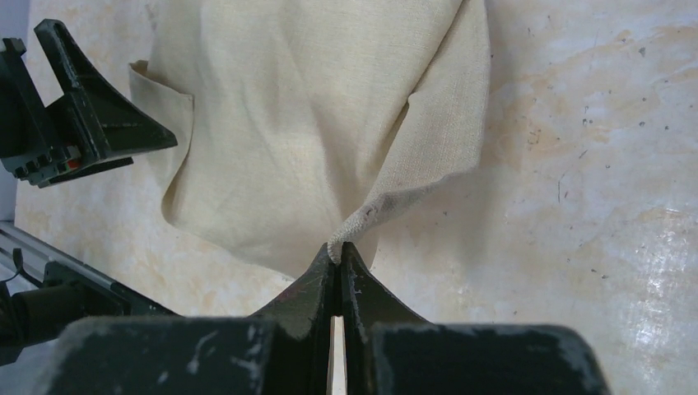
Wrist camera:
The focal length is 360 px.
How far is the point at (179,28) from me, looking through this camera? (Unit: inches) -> Looking through the camera, the point at (179,28) is about 13.2 inches away.
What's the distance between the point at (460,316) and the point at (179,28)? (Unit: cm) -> The point at (460,316) and the point at (179,28) are 35.1 centimeters apart.
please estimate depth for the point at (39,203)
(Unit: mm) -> The point at (39,203) appears at a camera distance of 526 millimeters.
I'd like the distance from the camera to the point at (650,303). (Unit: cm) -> The camera is separated from the point at (650,303) by 17.9 centimeters.
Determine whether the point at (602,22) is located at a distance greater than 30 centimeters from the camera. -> no
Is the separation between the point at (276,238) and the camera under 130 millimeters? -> no
